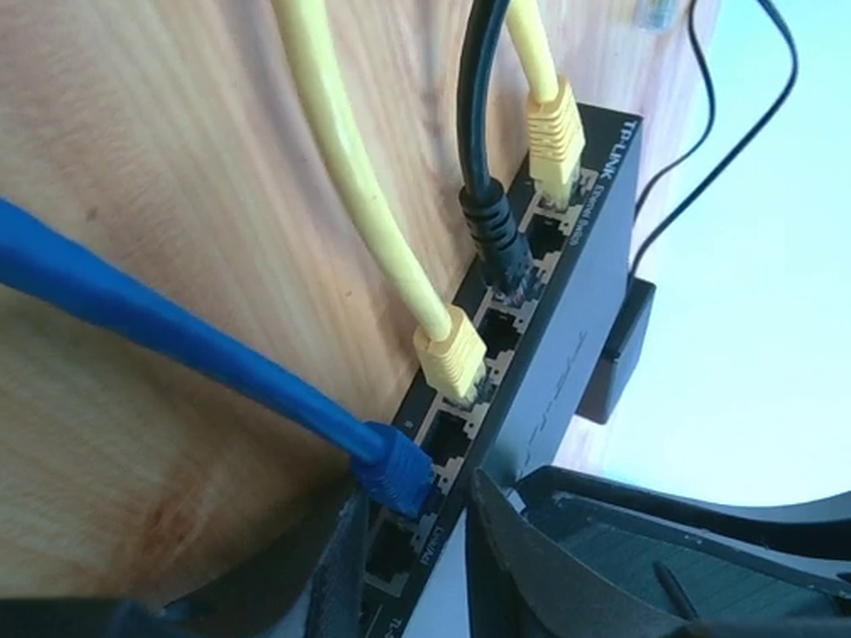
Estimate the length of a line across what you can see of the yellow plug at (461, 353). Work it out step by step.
Actual size: about 1.5 cm
Endpoints: (425, 377), (483, 340)
Apparent size = sqrt((483 - 425)^2 + (377 - 340)^2) = 69 px
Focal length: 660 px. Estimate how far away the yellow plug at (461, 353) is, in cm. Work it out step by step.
Distance = focal length * actual size / apparent size = 660 * 1.5 / 69 = 14.3 cm
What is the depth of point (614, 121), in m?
0.167
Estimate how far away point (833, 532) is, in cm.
19.5
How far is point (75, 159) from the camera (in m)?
0.064
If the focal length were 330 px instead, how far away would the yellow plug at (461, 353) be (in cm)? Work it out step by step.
Distance = focal length * actual size / apparent size = 330 * 1.5 / 69 = 7.2 cm
